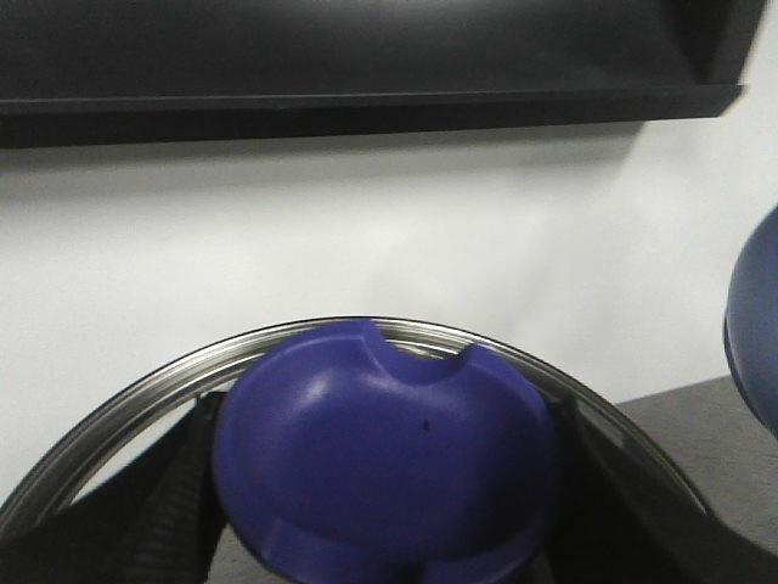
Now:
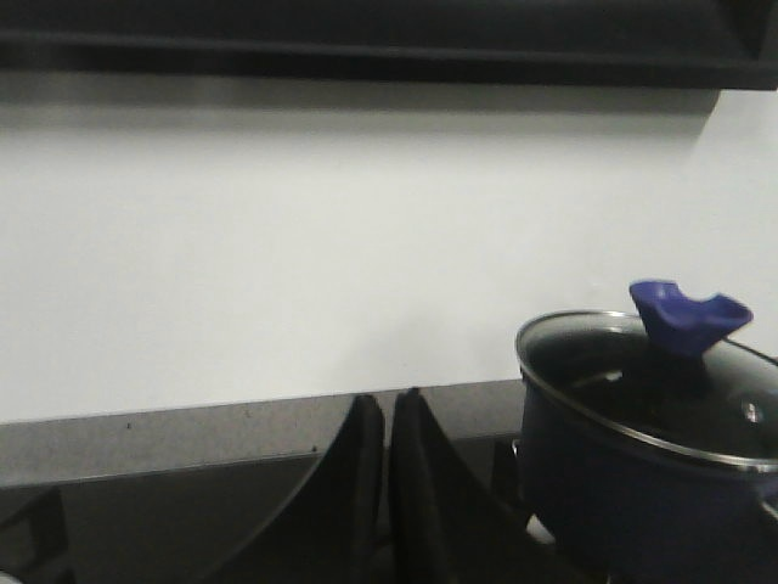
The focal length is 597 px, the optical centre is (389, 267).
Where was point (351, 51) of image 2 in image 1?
[152, 114]
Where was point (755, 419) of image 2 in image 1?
out of view
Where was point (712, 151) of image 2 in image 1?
[638, 180]
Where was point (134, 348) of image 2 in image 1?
out of view
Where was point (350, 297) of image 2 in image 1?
hidden
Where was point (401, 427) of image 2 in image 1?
on the gripper
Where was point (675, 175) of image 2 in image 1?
[597, 211]
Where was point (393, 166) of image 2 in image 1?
[248, 234]
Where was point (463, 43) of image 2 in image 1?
[326, 88]
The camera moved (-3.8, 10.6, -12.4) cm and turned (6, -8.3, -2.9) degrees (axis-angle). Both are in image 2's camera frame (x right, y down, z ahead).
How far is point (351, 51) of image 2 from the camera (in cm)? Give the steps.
Same point in image 1: (152, 114)
Lens distortion: small
With the camera's turn undone = (152, 114) rotated by (-6, 8.3, 2.9) degrees = (257, 175)
Shift in y = 175 - 51 = 124 px
Pixels from centre = 175 - 267 = -92 px
Depth = (focal length * move down - pixels from centre * move ahead) / shift = (597 * 10.6 - (-92) * (-12.4)) / 124 = (6328.2 - 1140.8) / 124 = 5187.4 / 124 = 41.8 cm
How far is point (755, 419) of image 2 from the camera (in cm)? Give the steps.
Same point in image 1: out of view, so can't triangulate
Depth by eye: about 28.4 cm
